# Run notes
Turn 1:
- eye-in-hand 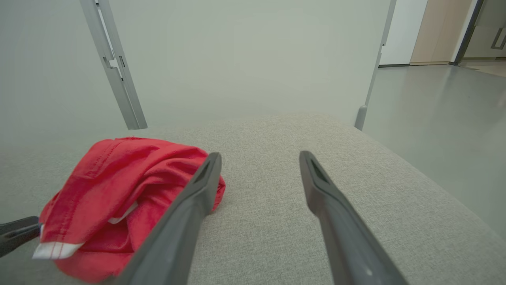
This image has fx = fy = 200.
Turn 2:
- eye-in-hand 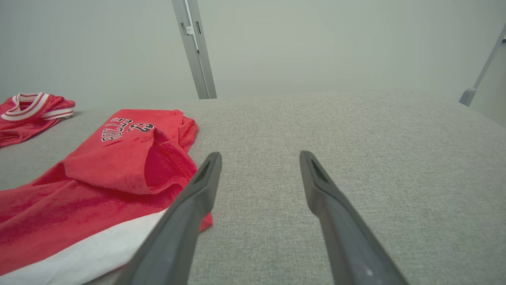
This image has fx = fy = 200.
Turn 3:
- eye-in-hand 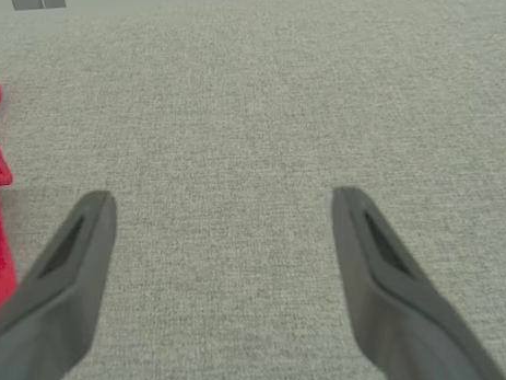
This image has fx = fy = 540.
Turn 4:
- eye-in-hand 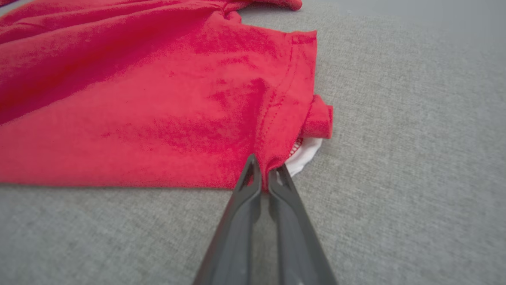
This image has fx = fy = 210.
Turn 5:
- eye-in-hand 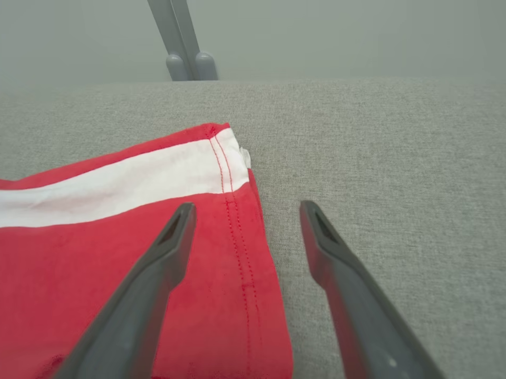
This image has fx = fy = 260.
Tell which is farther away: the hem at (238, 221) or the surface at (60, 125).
surface at (60, 125)

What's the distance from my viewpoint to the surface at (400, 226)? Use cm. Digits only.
15.4

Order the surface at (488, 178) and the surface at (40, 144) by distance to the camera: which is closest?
surface at (488, 178)

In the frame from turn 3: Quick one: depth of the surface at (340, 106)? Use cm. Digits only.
27.8

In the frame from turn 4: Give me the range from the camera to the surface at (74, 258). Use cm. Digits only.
8.8

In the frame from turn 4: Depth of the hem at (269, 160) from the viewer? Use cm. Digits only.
9.2

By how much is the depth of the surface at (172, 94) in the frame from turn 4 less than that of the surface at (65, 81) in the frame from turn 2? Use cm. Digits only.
63.0

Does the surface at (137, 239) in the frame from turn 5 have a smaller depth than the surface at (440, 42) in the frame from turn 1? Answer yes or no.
Yes

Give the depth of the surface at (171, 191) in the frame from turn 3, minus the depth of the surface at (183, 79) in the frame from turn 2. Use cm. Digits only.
-49.9

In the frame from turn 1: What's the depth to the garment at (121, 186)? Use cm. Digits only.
17.7

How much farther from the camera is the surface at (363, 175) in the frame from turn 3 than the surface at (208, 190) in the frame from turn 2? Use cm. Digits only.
15.4

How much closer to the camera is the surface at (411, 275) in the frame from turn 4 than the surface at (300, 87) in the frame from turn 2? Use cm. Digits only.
63.8

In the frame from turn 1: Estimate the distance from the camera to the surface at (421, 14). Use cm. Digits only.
268.2

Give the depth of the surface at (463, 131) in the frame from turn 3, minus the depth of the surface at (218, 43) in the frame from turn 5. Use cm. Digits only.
-24.7

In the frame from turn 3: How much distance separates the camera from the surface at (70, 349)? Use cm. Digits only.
8.3

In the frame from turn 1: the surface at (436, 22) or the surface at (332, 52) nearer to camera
surface at (332, 52)

